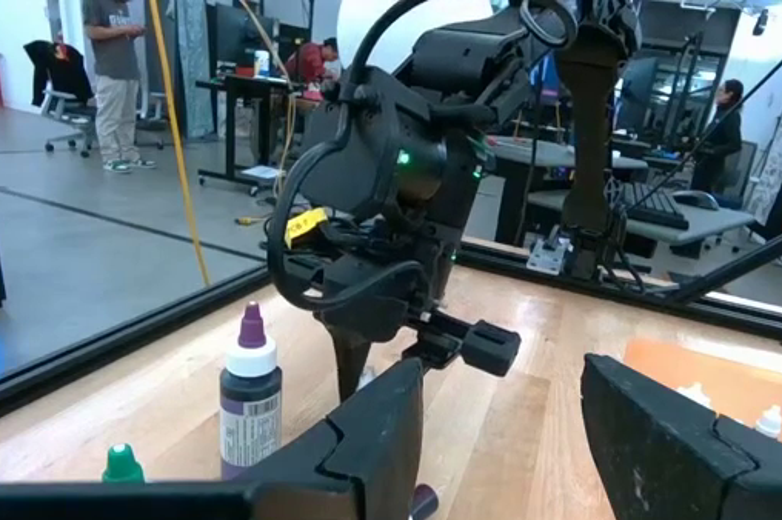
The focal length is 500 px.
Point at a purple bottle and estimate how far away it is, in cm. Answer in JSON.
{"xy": [251, 437], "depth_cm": 28.5}
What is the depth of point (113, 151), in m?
4.368
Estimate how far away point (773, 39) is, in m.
4.174
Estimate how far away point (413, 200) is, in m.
0.292
